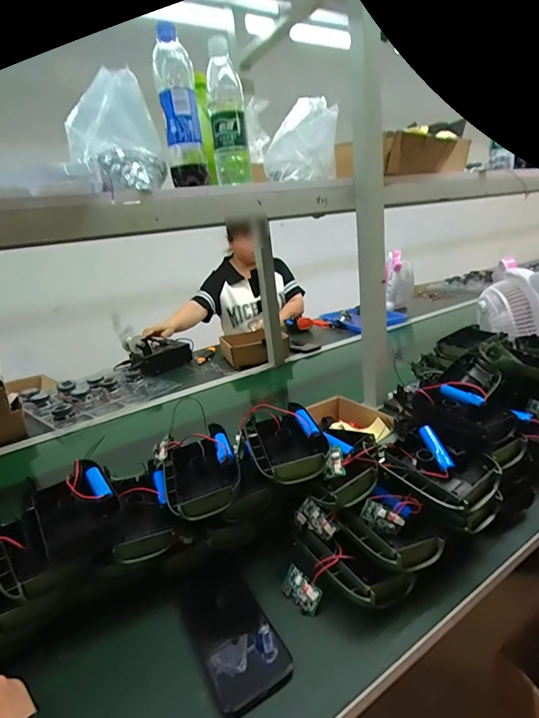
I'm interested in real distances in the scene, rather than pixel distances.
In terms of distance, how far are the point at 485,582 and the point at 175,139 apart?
2.481 feet

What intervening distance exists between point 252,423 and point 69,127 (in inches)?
20.32

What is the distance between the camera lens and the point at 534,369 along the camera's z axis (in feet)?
2.309

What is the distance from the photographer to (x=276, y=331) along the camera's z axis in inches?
49.25

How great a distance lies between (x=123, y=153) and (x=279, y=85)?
64.1 centimetres

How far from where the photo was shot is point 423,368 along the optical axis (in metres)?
0.891

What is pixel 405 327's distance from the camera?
165.7 centimetres

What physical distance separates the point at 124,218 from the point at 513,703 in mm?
1182

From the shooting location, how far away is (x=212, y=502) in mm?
474

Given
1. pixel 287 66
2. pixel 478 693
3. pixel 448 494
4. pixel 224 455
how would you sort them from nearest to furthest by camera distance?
pixel 448 494, pixel 224 455, pixel 478 693, pixel 287 66

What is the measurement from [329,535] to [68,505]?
0.322m

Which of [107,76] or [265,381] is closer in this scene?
[107,76]

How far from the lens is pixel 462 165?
3.275 ft

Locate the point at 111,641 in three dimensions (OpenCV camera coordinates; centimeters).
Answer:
(-17.7, 31.7, 44.1)

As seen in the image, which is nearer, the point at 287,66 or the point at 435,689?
the point at 435,689

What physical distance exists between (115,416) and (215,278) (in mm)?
927

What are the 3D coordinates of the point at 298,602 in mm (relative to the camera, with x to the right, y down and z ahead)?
(34, 285, 460)

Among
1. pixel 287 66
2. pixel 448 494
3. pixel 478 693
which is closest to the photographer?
pixel 448 494

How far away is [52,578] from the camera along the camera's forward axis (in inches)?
16.41

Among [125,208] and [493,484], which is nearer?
[493,484]

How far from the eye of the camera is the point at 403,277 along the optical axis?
1.730 meters

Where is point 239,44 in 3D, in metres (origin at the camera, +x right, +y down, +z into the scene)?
(-0.076, -0.787, 0.984)

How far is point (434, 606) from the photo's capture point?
1.439ft
